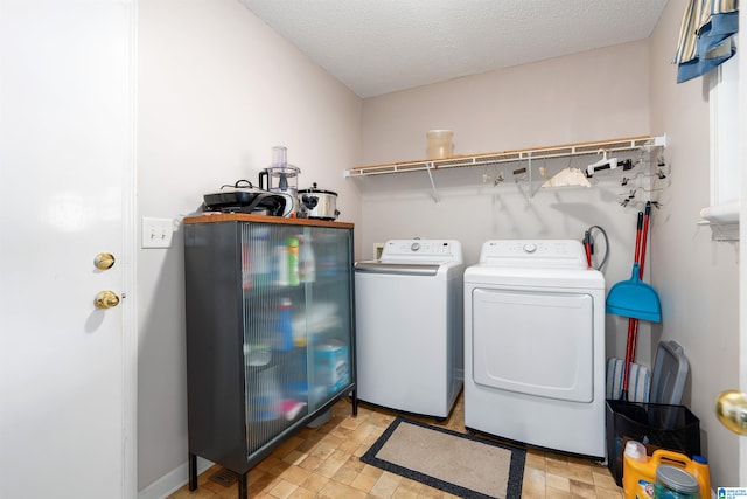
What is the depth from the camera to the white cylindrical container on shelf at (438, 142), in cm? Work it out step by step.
Opposite edges: (439, 129), (439, 159)
Physical size parallel to the image plane ≈ 23.0 cm
Apparent size = 159 − 129 = 30 px
Focal length ≈ 330 px
Depth = focal length × physical size ÷ apparent size = 330 × 23.0 ÷ 30 = 253.0 cm
